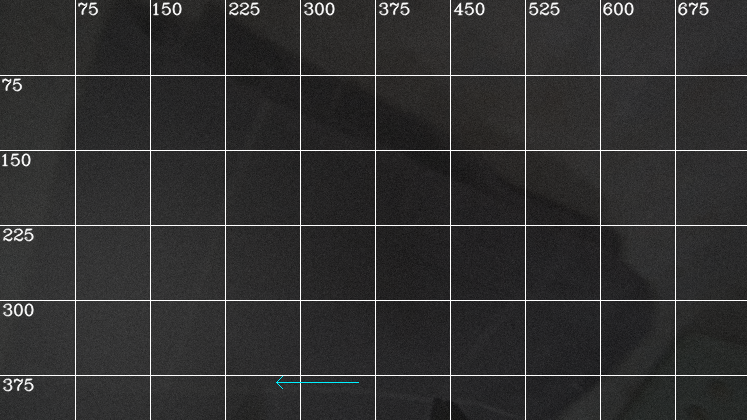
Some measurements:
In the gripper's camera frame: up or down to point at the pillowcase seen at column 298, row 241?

up

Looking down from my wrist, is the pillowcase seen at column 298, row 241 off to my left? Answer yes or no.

yes

